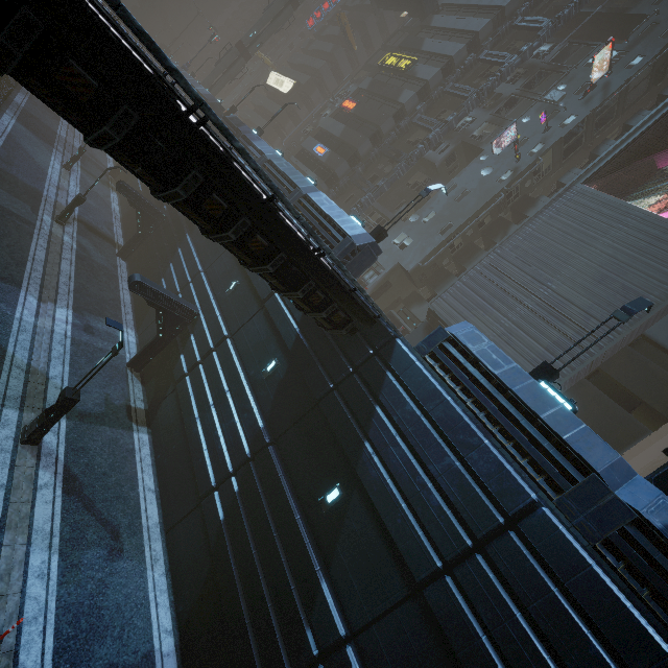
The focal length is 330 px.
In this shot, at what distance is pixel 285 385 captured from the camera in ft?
43.2

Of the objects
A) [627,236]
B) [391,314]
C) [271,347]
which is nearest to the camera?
[271,347]

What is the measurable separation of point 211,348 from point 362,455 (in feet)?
31.3

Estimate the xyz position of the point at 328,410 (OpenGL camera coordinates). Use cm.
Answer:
(-20, -264, -1148)

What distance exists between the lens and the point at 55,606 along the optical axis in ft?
30.4

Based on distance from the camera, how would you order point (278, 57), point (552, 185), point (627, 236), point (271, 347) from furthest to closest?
point (278, 57) > point (552, 185) > point (627, 236) > point (271, 347)

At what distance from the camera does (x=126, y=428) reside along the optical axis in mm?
15289

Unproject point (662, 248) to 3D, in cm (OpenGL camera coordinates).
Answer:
(1781, 462, -1812)

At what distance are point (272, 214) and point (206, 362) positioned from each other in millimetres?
10464

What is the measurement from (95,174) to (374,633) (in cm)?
4266

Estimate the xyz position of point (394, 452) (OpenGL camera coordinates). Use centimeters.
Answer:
(176, -347, -980)

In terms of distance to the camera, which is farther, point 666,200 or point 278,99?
point 278,99

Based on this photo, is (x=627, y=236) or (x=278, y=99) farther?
(x=278, y=99)

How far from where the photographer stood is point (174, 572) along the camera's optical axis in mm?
12203

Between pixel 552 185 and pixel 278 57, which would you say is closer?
pixel 552 185

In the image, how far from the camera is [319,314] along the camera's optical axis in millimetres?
10602

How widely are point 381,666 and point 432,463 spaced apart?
4.87 metres

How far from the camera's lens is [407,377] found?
415 inches

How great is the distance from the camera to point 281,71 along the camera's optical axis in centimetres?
5625

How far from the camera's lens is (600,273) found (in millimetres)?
19141

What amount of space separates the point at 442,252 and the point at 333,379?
19490 millimetres

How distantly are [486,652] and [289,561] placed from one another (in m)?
5.59

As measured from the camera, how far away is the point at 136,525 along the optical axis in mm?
12570
